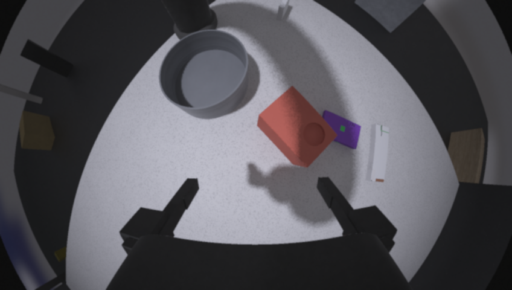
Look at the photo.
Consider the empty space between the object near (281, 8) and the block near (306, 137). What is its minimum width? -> 183 mm.
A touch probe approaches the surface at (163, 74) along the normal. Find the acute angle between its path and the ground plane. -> 0°.
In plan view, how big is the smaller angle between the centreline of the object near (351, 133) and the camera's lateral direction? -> 19°.
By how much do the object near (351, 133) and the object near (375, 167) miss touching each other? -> 33 mm.
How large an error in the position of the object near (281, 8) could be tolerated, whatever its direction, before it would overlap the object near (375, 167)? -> 271 mm.
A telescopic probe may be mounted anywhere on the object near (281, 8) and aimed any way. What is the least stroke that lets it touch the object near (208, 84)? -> 125 mm.
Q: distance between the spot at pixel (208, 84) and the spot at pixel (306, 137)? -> 176 mm.
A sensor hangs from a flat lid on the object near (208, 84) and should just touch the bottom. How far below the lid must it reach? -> 54 mm.
